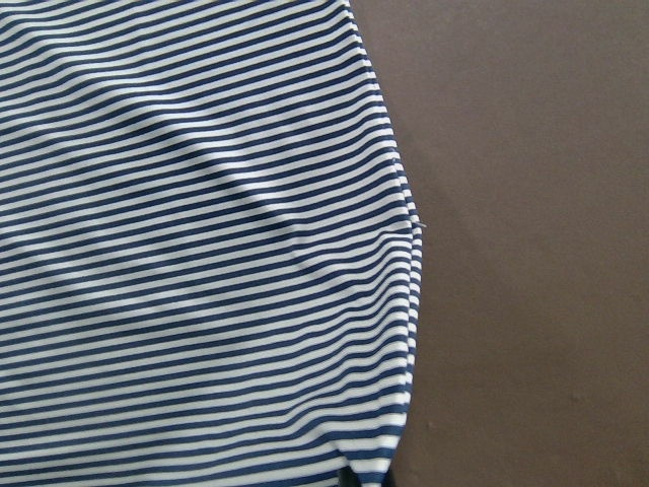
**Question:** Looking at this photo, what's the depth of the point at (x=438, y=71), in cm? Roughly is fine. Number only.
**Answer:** 22

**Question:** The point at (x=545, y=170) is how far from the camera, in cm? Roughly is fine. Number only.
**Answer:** 21

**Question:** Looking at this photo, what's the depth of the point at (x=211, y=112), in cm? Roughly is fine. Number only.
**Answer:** 24

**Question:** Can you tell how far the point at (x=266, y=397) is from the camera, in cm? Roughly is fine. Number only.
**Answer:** 21

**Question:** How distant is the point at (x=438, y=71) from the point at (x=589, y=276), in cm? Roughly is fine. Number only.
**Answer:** 12

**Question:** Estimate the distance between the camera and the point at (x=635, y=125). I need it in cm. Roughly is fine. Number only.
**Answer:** 21

